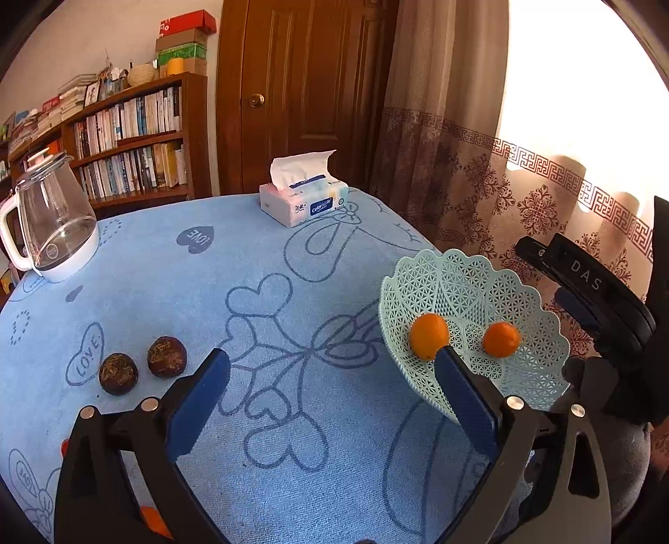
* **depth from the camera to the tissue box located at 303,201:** 15 inches
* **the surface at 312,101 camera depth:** 40 inches
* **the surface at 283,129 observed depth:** 43 inches
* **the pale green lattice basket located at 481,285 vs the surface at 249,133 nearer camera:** the pale green lattice basket located at 481,285
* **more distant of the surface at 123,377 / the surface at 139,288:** the surface at 139,288
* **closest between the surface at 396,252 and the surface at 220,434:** the surface at 220,434
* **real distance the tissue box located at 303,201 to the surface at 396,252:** 6 inches
